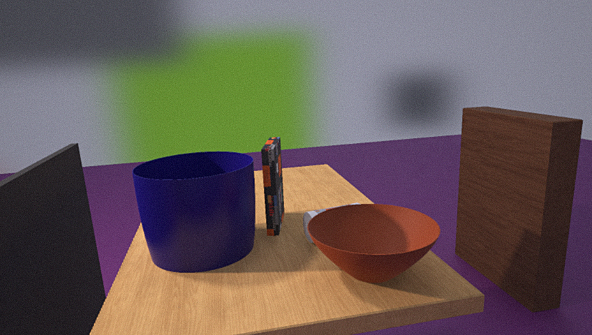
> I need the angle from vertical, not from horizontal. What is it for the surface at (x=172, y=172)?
1 degree.
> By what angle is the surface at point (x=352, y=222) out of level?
53 degrees.
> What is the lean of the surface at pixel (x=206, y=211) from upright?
2 degrees.
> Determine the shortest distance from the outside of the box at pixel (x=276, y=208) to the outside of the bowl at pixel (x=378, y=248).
12.0 cm.
